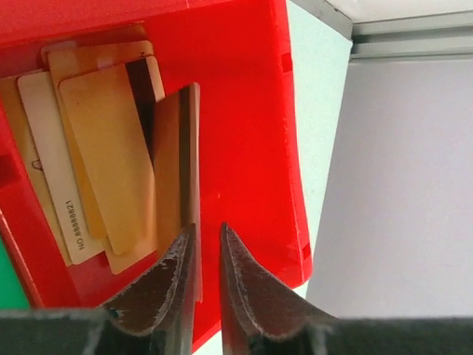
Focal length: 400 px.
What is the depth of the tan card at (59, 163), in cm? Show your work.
Actual size ≈ 8.5 cm
Edges: (34, 73), (86, 259)
Size in the image = √((86 - 34)² + (259 - 73)²) = 193 px
Distance = focal length · actual size / size in the image = 400 · 8.5 / 193 = 17.6 cm
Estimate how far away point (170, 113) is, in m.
0.188
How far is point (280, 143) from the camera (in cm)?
17.1
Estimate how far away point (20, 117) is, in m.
0.162
